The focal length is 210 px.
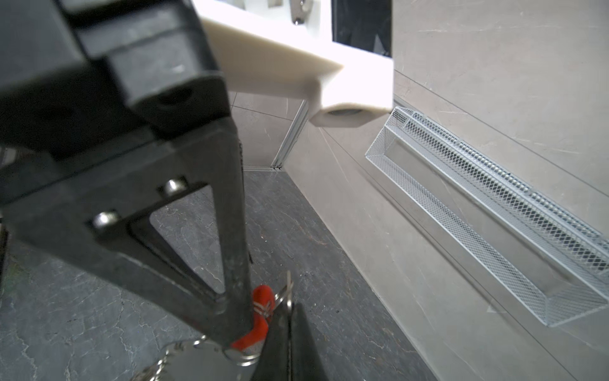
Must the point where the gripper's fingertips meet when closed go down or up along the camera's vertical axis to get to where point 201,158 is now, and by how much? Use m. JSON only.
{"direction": "up", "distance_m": 0.060}

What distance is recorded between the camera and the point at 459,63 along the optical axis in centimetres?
50.7

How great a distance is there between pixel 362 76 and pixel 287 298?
0.099 metres

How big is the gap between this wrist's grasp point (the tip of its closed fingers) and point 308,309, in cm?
45.6

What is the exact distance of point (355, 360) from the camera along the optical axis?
1.522ft

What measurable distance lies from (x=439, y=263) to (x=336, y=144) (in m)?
0.451

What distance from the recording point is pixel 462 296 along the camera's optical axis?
1.700 feet

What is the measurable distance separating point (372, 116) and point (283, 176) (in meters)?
0.772

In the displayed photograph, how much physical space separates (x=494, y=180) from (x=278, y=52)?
22.69 inches

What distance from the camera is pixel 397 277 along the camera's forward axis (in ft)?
2.040

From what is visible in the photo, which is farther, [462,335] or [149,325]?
[462,335]

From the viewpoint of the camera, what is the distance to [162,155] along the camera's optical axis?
0.211ft

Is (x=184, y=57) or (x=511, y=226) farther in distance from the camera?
(x=511, y=226)

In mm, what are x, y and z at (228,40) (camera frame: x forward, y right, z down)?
(71, -21, -47)

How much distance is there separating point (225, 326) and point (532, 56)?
2.231ft

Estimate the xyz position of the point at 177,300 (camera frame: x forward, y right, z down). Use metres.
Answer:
(0.079, -0.042, 0.038)

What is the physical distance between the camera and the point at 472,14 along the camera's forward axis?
1.604 feet

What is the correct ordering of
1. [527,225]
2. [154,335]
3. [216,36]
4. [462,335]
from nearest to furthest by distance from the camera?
[216,36], [154,335], [527,225], [462,335]

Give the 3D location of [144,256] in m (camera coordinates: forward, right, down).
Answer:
(0.078, -0.053, 0.023)

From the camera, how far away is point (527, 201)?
41.7 centimetres

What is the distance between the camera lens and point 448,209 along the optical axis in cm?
53.1

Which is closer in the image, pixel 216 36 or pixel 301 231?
pixel 216 36

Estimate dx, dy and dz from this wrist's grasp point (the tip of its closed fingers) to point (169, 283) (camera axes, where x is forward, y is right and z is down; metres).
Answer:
(-0.017, -0.043, -0.019)

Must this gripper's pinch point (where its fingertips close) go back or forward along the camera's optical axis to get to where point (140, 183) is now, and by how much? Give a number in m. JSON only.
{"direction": "back", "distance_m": 0.030}

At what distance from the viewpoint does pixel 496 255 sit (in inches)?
17.47

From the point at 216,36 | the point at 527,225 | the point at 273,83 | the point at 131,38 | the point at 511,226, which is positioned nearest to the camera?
the point at 131,38

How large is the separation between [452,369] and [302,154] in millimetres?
748
